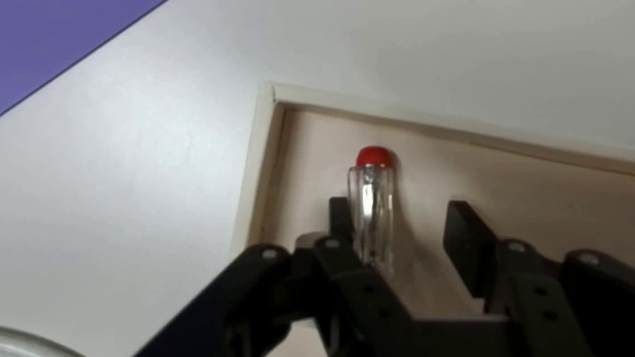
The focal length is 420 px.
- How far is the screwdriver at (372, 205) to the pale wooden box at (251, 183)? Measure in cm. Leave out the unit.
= 5.4
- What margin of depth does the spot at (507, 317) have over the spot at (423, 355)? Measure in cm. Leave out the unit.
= 2.3
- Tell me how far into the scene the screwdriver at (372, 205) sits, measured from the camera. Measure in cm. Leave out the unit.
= 18.0
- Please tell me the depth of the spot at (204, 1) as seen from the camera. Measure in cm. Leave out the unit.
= 18.4
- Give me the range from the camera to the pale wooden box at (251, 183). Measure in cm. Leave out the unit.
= 18.2
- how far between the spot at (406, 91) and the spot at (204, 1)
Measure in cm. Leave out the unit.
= 9.8
